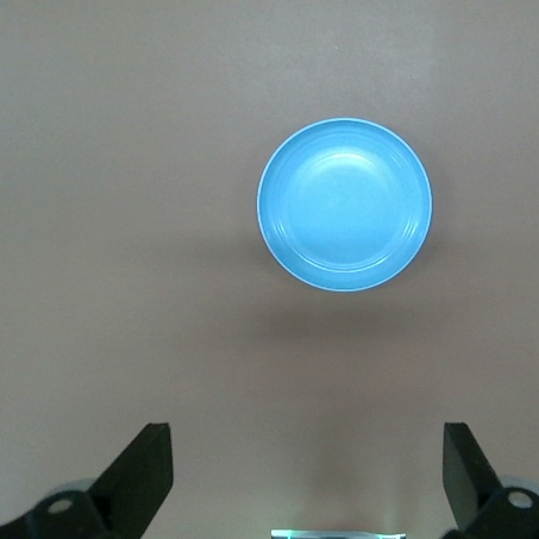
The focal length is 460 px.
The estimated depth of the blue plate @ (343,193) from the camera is 534 mm.
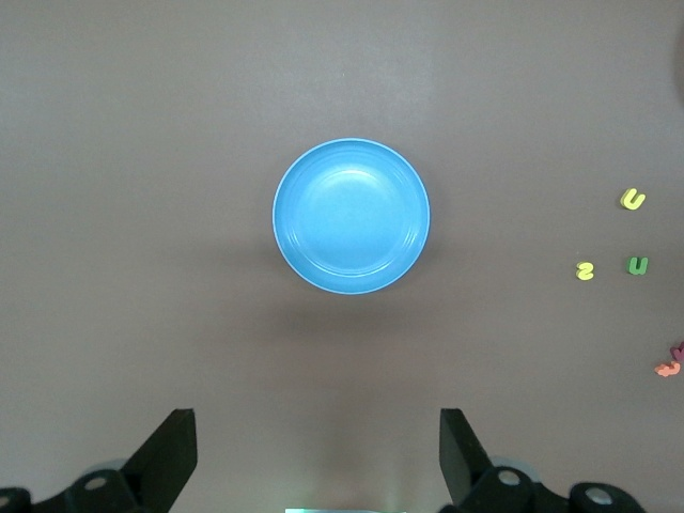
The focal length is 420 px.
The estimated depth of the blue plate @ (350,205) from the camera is 533 mm.
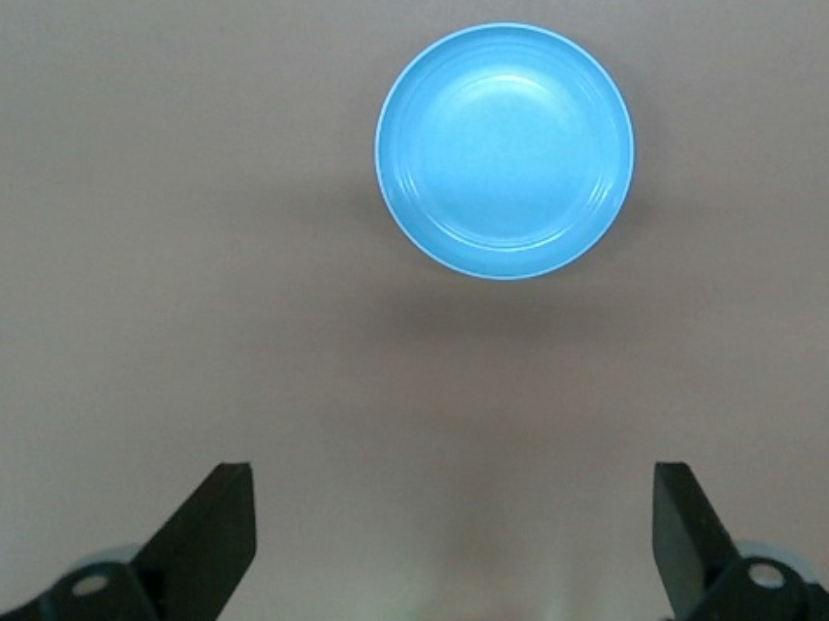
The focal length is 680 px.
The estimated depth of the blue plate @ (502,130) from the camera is 529 mm.
